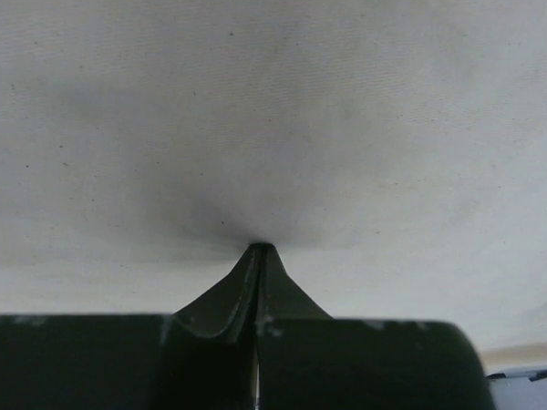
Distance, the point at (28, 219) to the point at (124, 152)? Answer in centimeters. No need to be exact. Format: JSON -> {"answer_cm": 5}
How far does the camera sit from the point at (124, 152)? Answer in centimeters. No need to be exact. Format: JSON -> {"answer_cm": 10}
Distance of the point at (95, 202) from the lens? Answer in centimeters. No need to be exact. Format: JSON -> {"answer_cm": 11}
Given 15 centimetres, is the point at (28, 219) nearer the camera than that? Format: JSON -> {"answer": true}
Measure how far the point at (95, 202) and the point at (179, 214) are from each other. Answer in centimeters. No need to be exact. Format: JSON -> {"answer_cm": 3}
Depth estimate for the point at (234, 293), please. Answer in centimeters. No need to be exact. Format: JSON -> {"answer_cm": 9}
